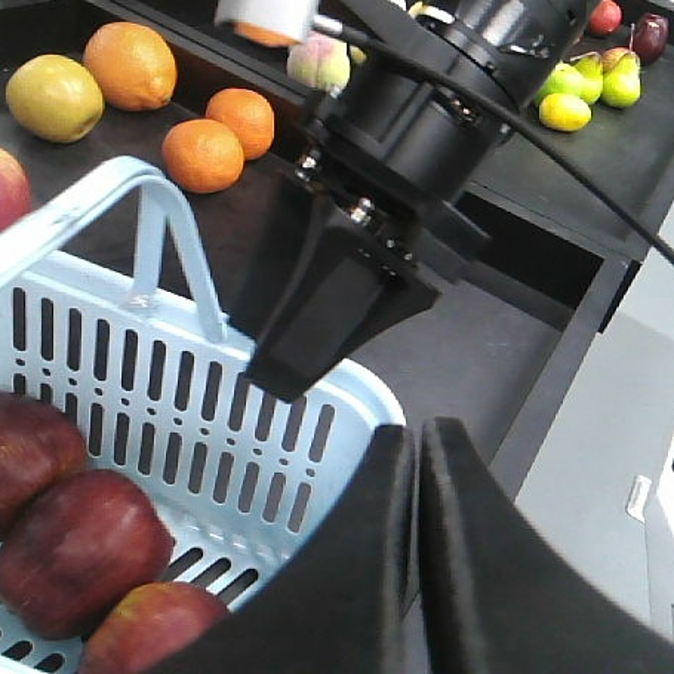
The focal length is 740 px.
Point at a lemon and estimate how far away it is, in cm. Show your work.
Position in the image: (52, 95)
Edges: (26, 127), (84, 69)
Span in the image = sqrt((84 - 26)^2 + (127 - 69)^2) = 82 px
Physical span: about 7.9 cm
Distance = focal length * physical span / span in the image = 740 * 7.9 / 82 = 71.3 cm
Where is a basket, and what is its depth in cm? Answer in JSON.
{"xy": [243, 470], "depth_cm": 45.0}
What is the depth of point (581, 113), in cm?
111.9
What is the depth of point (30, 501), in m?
0.411
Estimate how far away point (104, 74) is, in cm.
79.1
